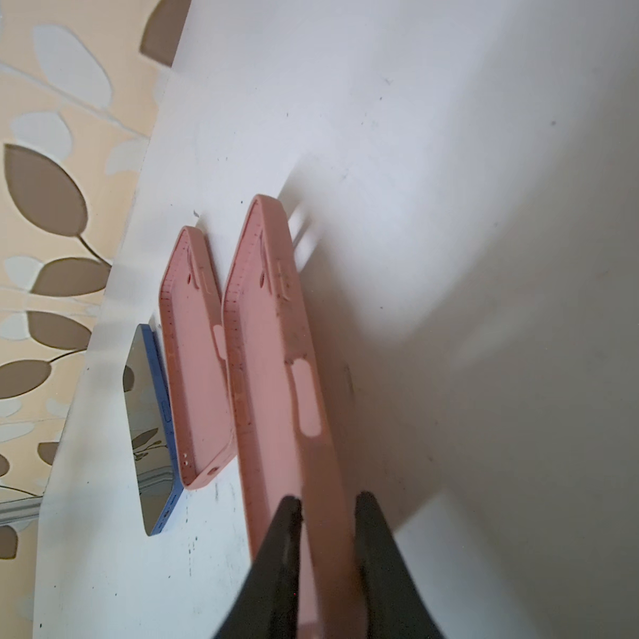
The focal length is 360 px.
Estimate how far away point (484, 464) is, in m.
0.093
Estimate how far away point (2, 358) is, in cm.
55.3
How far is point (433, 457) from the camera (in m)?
0.103
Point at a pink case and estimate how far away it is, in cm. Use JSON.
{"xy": [187, 302], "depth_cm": 25.3}
